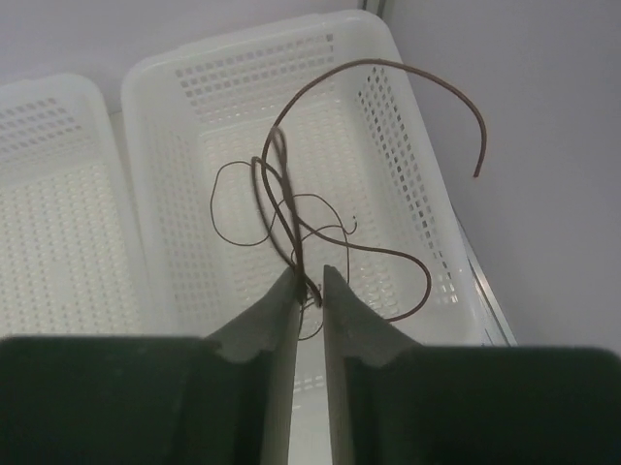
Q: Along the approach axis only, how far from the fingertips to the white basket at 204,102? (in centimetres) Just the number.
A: 31.3
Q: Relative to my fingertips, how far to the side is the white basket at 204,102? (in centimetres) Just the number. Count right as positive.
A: -13.0
